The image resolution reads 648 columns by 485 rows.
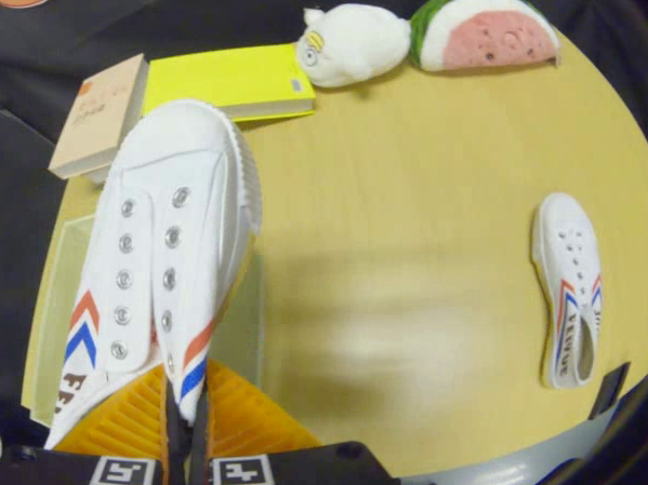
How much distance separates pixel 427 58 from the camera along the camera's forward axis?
460mm

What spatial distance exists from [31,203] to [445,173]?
1013 millimetres

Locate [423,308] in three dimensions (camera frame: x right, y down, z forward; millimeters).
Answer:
(118, 83, 378)

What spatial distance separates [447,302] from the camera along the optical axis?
1.224 feet

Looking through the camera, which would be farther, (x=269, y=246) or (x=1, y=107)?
(x=1, y=107)

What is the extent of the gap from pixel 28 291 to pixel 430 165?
3.480ft

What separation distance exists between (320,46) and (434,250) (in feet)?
1.20

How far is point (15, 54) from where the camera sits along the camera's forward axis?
449 mm

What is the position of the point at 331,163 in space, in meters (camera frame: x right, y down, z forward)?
(0.015, -0.124, 0.482)

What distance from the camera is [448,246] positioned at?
1.313ft

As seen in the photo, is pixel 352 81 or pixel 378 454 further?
pixel 352 81

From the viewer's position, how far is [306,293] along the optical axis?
41.7 cm

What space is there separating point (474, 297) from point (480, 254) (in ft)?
0.19

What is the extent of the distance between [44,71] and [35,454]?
927mm

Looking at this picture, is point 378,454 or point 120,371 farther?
point 378,454

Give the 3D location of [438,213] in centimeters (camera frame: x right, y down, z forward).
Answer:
(14.8, -3.7, 41.9)

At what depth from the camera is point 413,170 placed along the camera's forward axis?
0.45 meters

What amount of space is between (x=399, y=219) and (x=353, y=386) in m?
0.23

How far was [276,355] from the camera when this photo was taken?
0.39 metres

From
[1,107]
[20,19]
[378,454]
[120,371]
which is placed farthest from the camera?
[1,107]

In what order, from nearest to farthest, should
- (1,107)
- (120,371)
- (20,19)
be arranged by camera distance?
(120,371) < (20,19) < (1,107)

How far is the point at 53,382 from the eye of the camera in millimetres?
268

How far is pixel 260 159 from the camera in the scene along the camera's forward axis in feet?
1.67
